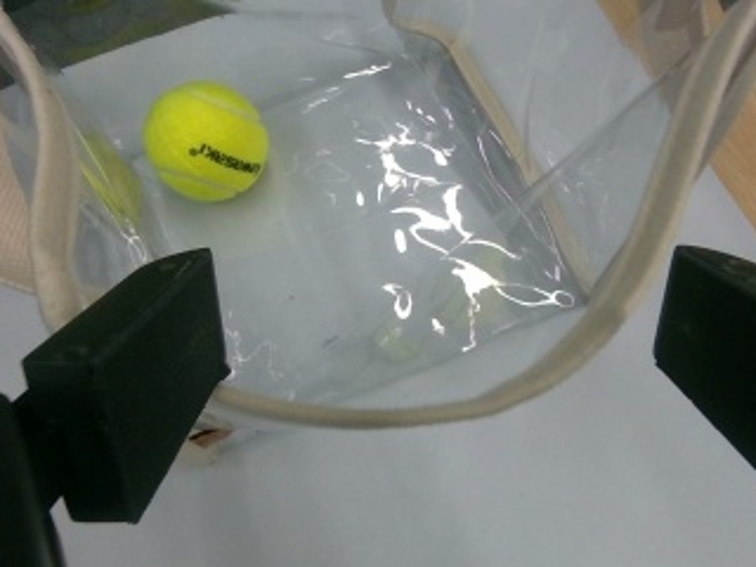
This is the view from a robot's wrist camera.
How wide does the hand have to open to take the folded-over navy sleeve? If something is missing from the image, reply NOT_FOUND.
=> NOT_FOUND
Does the ball fit in 0.12 metres of space side to side? Return a boolean. If something is missing from the image, reply NOT_FOUND.
=> true
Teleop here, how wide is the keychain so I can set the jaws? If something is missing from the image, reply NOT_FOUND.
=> NOT_FOUND
